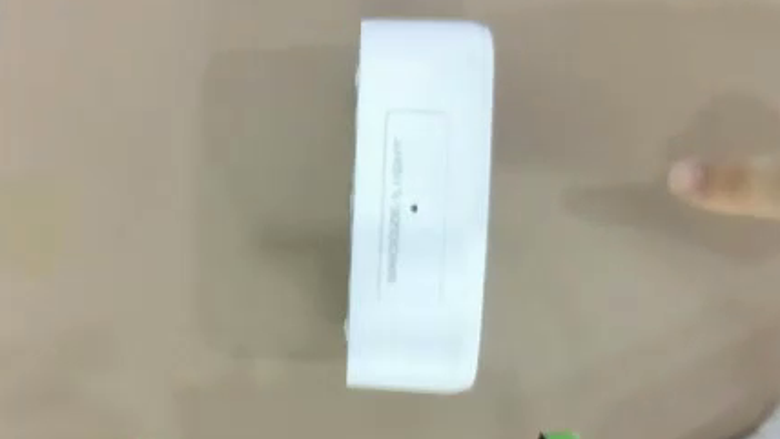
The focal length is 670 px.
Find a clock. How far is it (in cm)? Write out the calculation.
Position in the image: (420, 199)
Edge pixels: (413, 390), (427, 20)
Size in pixels = √((427 − 413)² + (390 − 20)²) = 370 px
Physical size ≈ 13.2 cm
Distance from the camera = focal length × physical size ÷ size in pixels = 670 × 13.2 ÷ 370 = 23.9 cm
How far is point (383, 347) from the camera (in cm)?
23.1
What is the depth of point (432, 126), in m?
0.220
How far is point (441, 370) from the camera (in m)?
0.234
